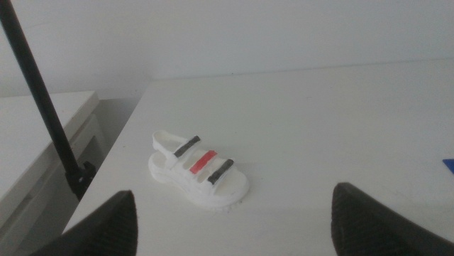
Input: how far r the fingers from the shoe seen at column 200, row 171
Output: 0.225 m
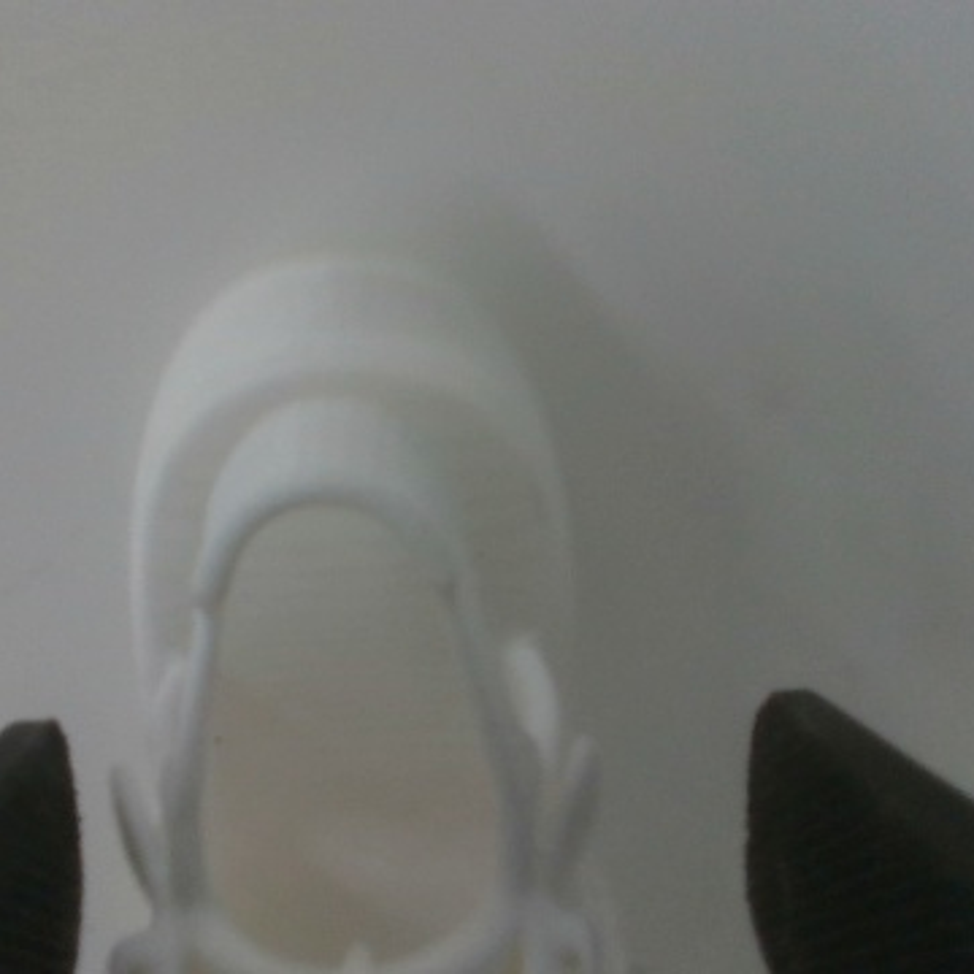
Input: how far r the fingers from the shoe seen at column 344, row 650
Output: 0.048 m
